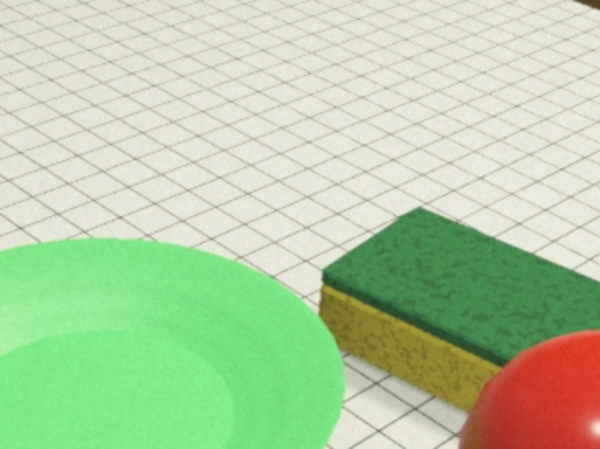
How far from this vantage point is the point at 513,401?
1.092ft

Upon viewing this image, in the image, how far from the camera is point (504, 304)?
436 mm

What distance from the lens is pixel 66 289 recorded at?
0.46 metres

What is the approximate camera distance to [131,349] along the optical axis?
0.45 metres

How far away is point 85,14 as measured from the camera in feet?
2.36
